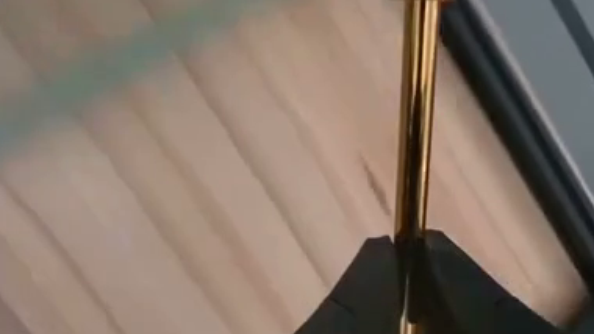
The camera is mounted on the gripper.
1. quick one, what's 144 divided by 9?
16
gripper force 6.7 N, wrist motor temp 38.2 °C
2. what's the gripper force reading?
The gripper force reads 6.7 N.
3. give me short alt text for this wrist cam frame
A shiny gold rod above dark gripper fingers, with a pale wood-grain surface behind it.
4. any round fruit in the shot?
No, there's no fruit in view.
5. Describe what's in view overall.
A glossy gold rod runs down from the top edge to the dark gripper fingers at the bottom. Behind it is a light wood-grain surface with diagonal lines, a blurry pale green strip at upper left and a black edge beside a grey area on the right.
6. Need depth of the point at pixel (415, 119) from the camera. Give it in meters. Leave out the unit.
0.093
